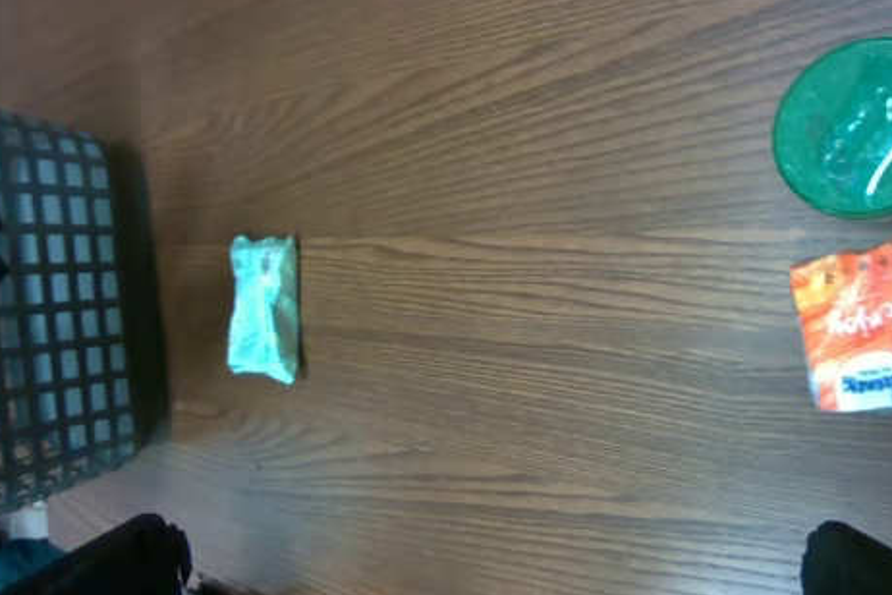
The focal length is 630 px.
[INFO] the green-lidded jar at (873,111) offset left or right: 0.14 metres to the right
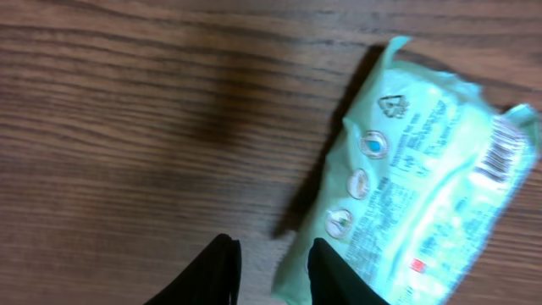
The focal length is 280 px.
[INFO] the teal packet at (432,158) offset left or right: 0.06 metres to the right
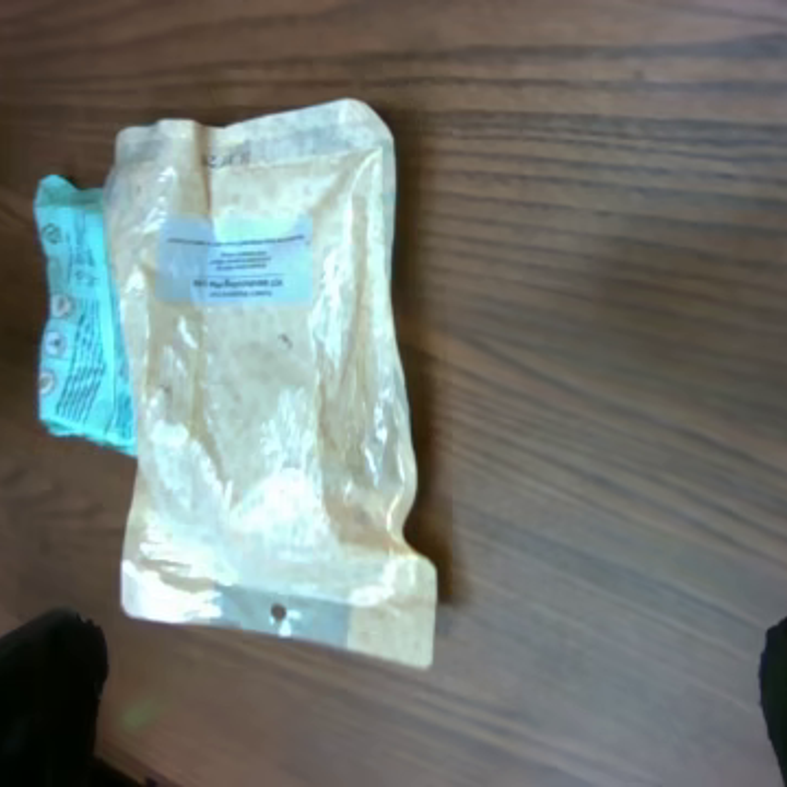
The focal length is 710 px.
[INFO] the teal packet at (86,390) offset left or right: 0.17 metres to the left
